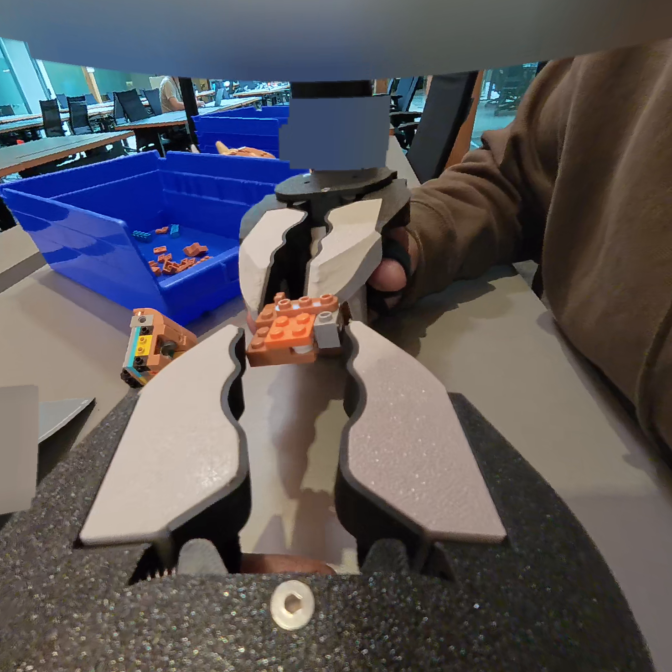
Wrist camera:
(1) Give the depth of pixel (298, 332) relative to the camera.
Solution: approx. 5 inches
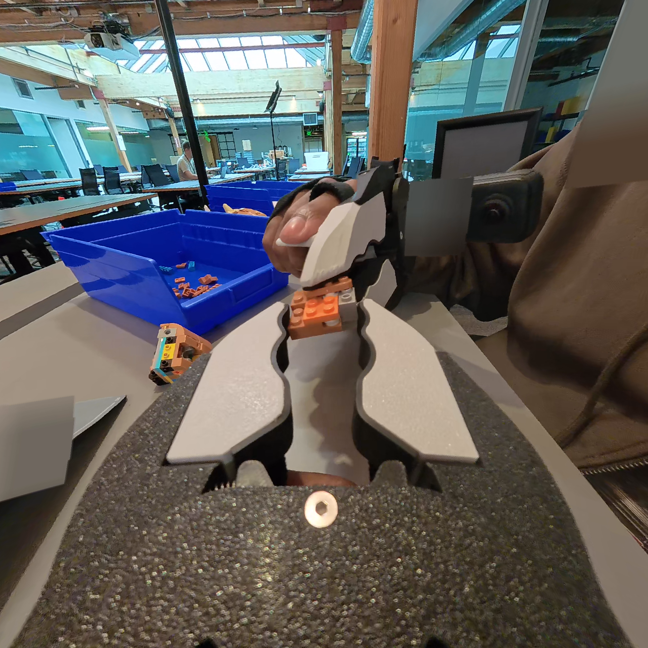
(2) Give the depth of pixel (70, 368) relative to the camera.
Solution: approx. 11 inches
